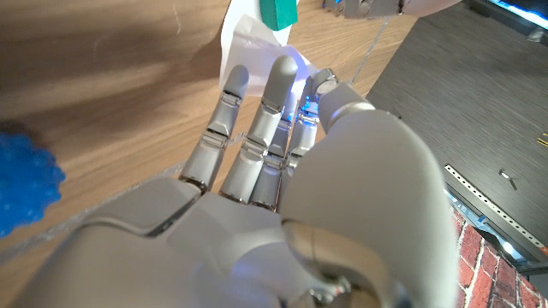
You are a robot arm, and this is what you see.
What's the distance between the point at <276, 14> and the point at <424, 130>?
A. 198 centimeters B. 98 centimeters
A
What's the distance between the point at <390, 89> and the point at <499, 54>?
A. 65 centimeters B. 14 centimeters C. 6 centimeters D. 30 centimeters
A
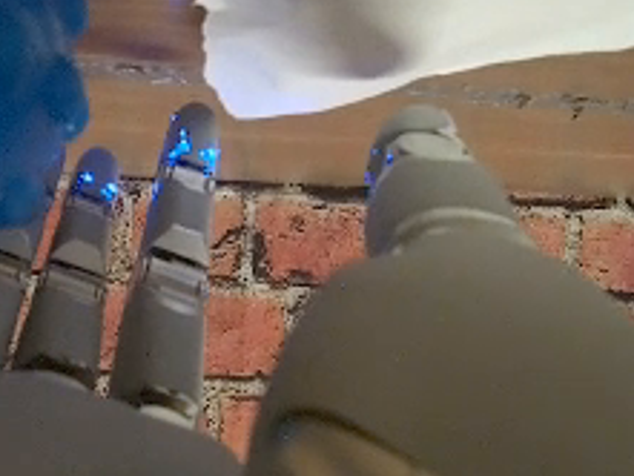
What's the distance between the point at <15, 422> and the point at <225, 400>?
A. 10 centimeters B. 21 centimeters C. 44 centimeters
C
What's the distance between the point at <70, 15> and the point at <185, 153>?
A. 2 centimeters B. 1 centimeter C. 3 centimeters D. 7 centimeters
D
